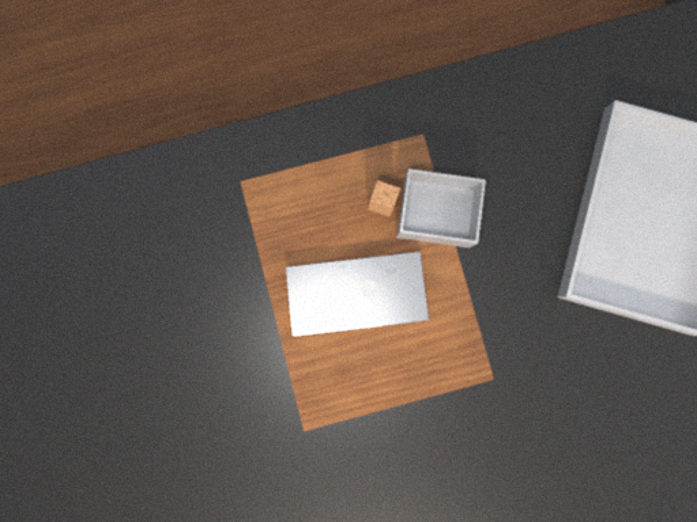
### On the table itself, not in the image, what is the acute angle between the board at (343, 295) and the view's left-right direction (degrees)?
~7°

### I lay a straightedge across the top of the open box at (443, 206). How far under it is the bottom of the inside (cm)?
~5.0 cm

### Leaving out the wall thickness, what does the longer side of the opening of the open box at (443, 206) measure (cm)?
~10.4 cm

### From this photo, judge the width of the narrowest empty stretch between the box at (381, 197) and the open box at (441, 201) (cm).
~0.9 cm

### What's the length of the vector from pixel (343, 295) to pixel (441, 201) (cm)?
~20.6 cm

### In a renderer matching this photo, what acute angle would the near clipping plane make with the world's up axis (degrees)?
~85°

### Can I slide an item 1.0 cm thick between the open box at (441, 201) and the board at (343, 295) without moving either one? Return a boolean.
True

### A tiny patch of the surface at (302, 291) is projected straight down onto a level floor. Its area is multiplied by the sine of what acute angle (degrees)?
~90°

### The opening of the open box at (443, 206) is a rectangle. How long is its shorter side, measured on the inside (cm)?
~8.5 cm

